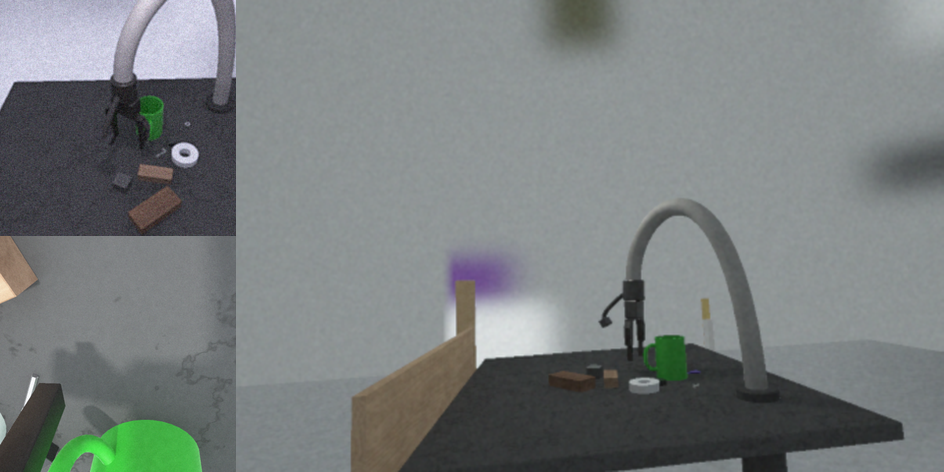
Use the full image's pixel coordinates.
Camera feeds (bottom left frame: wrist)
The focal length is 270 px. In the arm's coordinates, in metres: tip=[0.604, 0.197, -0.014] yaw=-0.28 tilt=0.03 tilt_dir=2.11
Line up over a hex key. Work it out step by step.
Hex key: pixel (31, 387)
Spot straight below the gripper: (156, 344)
Offset right in the image ≈ -0.078 m
Offset up in the image ≈ -0.033 m
Image right, in the arm's axes = (cos(yaw), sin(yaw)) = (cos(-0.28), sin(-0.28)) = (0.961, -0.276)
Image up, in the arm's axes = (-sin(yaw), cos(yaw)) = (0.276, 0.961)
Move = offset right × image right + offset up × image up = -0.078 × (0.961, -0.276) + (-0.033) × (0.276, 0.961) = (-0.084, -0.010) m
Goal = tip + move = (0.604, 0.197) + (-0.084, -0.010) = (0.520, 0.187) m
Distance to move = √((-0.084)² + (-0.010)²) = 0.085 m
Lined up already (within 0.02 m)? 0.085 ≥ 0.02, so no
